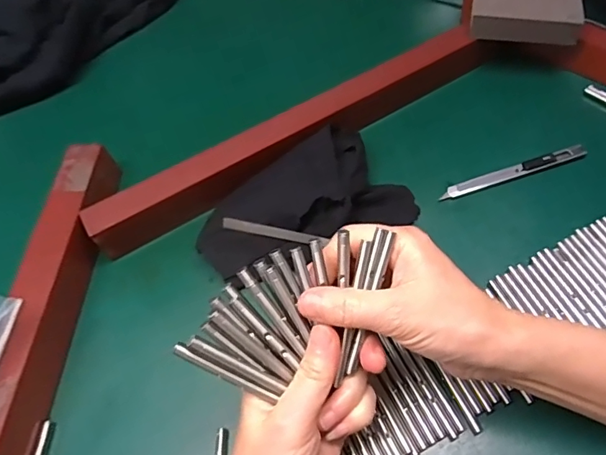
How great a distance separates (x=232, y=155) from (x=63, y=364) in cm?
18.5

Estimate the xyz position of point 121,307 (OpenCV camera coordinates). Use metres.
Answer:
(-0.128, 0.058, 0.389)

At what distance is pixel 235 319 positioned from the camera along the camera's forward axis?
0.250 meters

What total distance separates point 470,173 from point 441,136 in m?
0.051

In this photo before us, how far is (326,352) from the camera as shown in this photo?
0.248 metres

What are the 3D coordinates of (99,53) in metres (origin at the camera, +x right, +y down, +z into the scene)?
(-0.202, -0.179, 0.538)

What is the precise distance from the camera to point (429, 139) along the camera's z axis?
1.409 ft

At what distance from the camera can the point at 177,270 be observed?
39.8 cm

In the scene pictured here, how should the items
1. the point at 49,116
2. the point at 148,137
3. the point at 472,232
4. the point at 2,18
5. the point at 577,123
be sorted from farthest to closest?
the point at 148,137
the point at 49,116
the point at 2,18
the point at 577,123
the point at 472,232

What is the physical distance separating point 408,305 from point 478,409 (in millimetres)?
114

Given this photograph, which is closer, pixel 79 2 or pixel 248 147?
pixel 248 147

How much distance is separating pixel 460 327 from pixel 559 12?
329 mm

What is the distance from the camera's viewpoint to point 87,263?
39.8cm

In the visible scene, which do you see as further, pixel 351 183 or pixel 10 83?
pixel 10 83

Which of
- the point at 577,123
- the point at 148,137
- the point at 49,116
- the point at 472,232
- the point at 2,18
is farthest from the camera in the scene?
the point at 148,137

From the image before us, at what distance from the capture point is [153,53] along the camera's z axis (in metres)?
0.564

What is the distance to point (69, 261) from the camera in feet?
1.233

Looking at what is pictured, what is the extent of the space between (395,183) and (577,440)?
0.225 m

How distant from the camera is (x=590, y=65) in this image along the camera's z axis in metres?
0.413

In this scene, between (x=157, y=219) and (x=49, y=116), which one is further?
(x=49, y=116)

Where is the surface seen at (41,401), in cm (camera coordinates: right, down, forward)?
(-15.9, 10.8, 34.4)

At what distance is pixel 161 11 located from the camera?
1.811 feet

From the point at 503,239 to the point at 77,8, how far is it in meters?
0.449
